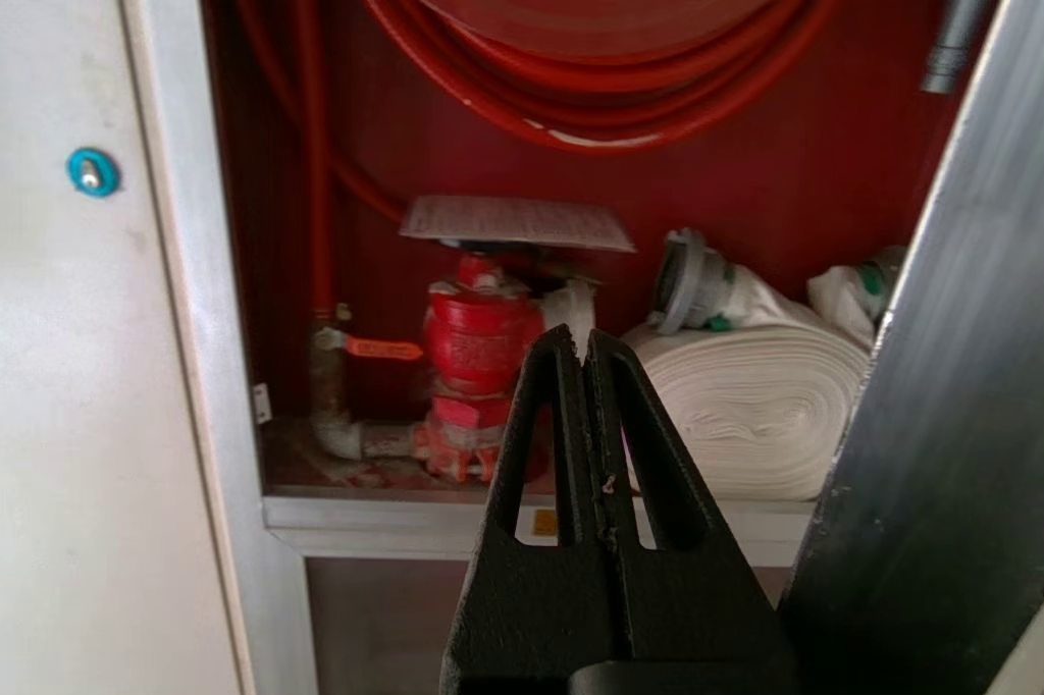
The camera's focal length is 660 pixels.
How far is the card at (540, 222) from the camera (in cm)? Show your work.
True span ≈ 18.2 cm
Opposite edges: (406, 214), (622, 228)
Apparent span = √((622 − 406)² + (228 − 214)²) = 216 px
Depth = focal length × true span ÷ apparent span = 660 × 18.2 ÷ 216 = 55.6 cm
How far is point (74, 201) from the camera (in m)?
0.667
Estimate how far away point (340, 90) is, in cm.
59.4
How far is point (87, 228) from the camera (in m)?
0.682
